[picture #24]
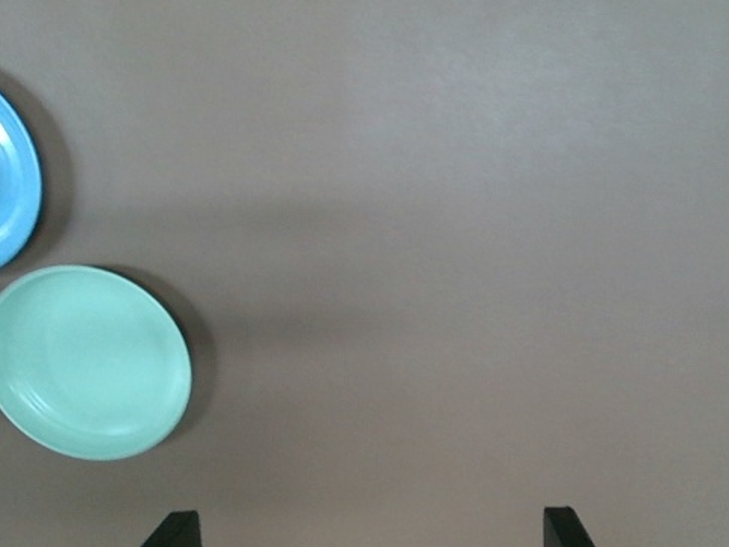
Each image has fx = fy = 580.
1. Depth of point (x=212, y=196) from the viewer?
Roughly 553mm from the viewpoint.
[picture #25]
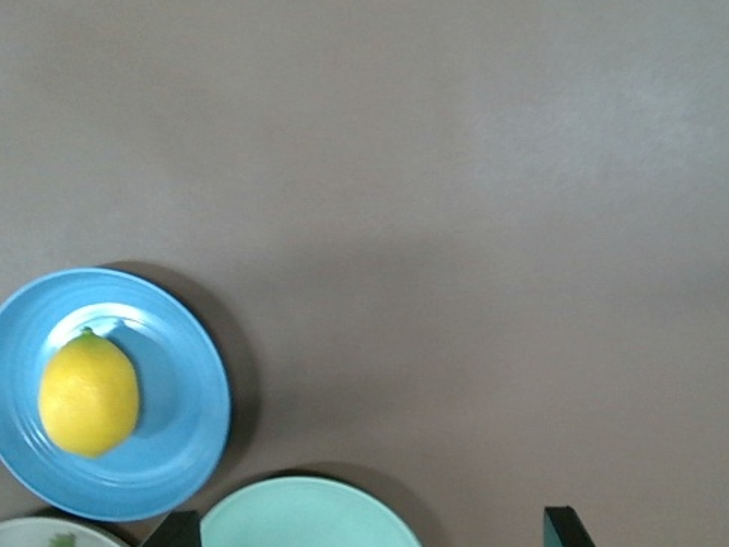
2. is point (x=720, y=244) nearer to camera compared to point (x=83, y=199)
Yes
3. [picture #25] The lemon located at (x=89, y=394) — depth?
Roughly 406mm.
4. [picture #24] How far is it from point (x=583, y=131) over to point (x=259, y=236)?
The distance is about 314mm.
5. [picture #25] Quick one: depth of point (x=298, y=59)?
That's 418mm.
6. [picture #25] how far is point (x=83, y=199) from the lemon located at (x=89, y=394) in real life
Roughly 147mm in a straight line.
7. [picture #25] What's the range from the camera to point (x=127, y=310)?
The camera is 448mm from point (x=127, y=310).
